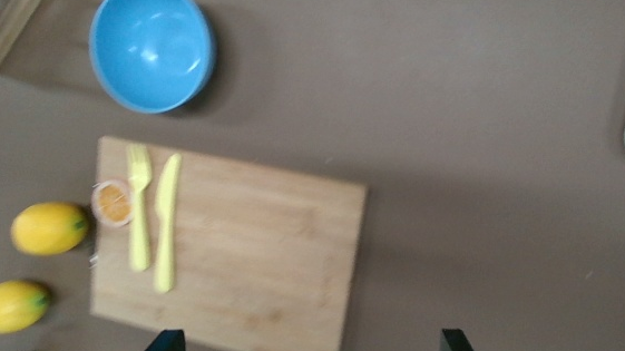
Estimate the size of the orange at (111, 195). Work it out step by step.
Actual span ≈ 6.0 cm
Opposite edges: (111, 179), (111, 226)
Apparent span = 226 - 179 = 47 px
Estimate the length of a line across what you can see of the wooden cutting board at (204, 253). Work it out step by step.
Actual span ≈ 32.8 cm
Opposite edges: (98, 232), (350, 282)
Apparent span = √((350 - 98)² + (282 - 232)²) = 257 px
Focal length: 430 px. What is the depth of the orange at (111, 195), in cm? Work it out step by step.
Distance = focal length · actual span / apparent span = 430 · 6.0 / 47 = 54.9 cm
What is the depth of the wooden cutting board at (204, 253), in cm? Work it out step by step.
Distance = focal length · actual span / apparent span = 430 · 32.8 / 257 = 54.9 cm
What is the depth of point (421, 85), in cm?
46.1
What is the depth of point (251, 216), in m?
0.509
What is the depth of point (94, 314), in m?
0.588
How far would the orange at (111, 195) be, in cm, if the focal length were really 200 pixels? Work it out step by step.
Distance = focal length · actual span / apparent span = 200 · 6.0 / 47 = 25.5 cm
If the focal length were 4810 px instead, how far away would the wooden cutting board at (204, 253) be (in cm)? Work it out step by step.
Distance = focal length · actual span / apparent span = 4810 · 32.8 / 257 = 613.9 cm
